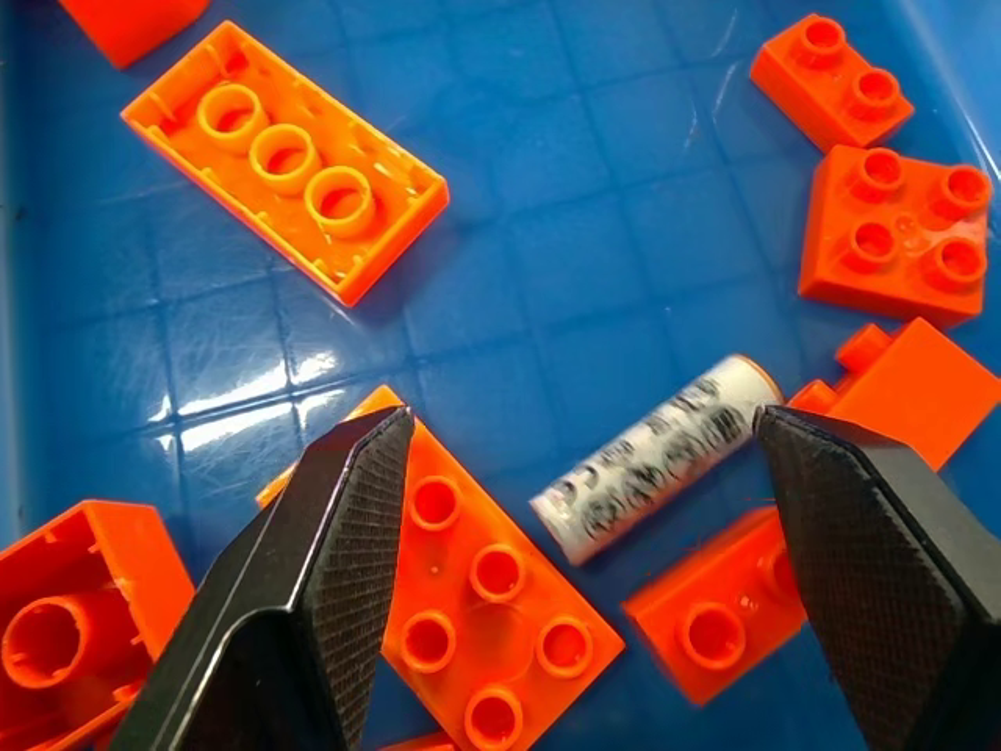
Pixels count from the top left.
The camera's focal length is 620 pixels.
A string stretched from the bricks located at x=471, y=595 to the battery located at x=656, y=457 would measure 41 millimeters.
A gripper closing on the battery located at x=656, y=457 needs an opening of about 14 millimeters.
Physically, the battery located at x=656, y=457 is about 51 millimeters in length.
